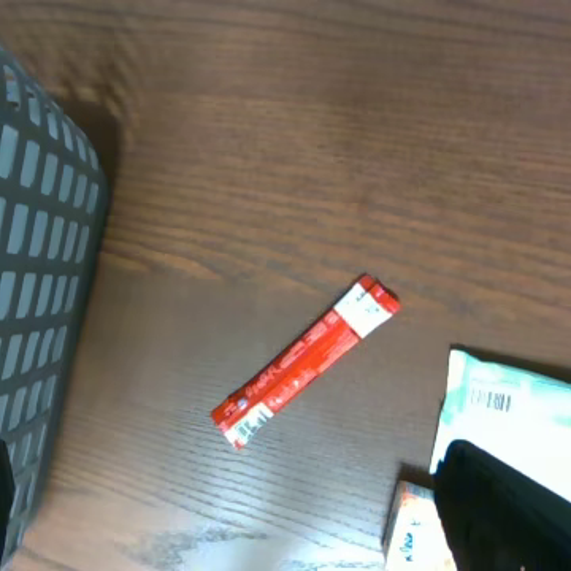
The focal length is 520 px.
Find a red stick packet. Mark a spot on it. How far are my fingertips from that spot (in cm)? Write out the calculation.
Where the fingertips would meet: pixel (213, 467), depth ≈ 9.5 cm
Red stick packet: pixel (365, 308), depth ≈ 36.4 cm
Forward = object depth - fingertip depth = 36.4 - 9.5 = 26.9 cm
Right of the fingertips ≈ 10.4 cm
Down from the fingertips ≈ -1.8 cm
Total distance = √(forward² + right² + down²) = √(26.9² + 10.4² + (-1.8)²) = 28.9 cm
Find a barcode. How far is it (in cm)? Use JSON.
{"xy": [489, 398], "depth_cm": 33.6}
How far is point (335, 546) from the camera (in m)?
0.37
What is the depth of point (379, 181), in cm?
37.3
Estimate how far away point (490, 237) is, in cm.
35.5
